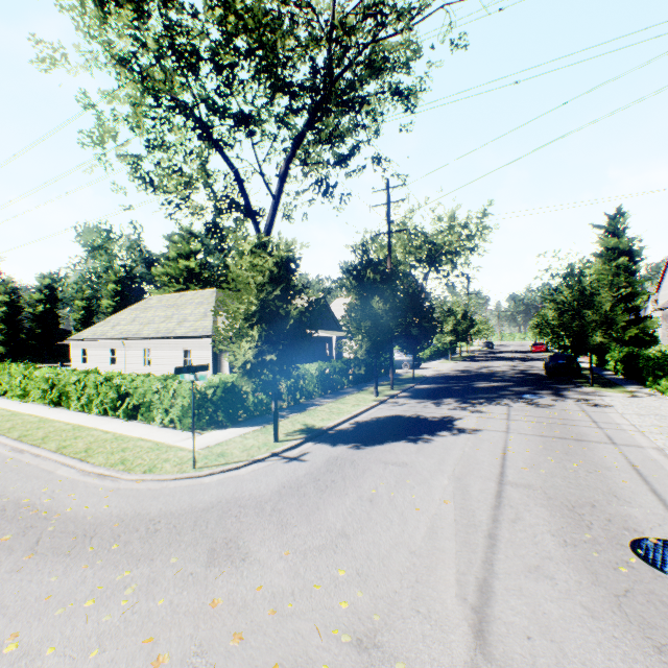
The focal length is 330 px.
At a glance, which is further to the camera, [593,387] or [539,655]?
[593,387]

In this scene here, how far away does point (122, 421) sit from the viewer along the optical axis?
12938 mm

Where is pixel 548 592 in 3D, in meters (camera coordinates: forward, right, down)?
(4.10, 2.63, 3.17)

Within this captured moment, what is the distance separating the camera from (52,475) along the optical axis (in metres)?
8.09

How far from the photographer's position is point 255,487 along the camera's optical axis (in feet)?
23.4

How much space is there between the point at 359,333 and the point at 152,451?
31.6 ft

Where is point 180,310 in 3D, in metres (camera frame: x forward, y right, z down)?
(29.59, -13.64, -2.08)

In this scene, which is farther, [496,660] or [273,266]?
[273,266]

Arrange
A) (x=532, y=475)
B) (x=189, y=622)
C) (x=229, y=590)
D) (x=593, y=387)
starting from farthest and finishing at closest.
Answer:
(x=593, y=387)
(x=532, y=475)
(x=229, y=590)
(x=189, y=622)

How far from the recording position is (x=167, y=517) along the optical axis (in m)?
6.01

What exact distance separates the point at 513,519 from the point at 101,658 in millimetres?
5923

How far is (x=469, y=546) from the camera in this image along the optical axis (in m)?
5.02

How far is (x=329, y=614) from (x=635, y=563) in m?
4.26

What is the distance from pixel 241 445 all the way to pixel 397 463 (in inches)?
177

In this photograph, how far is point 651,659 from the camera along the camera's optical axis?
325 centimetres

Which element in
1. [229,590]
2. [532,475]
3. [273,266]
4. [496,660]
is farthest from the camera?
[273,266]

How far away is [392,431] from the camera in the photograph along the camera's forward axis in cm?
1117

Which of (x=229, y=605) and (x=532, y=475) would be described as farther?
(x=532, y=475)

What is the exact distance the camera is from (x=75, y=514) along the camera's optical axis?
6.18 metres

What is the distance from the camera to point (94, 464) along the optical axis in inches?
331

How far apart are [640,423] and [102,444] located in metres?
17.5

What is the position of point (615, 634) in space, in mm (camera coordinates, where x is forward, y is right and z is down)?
(3521, 2966, 3164)

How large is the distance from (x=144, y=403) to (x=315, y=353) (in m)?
24.4
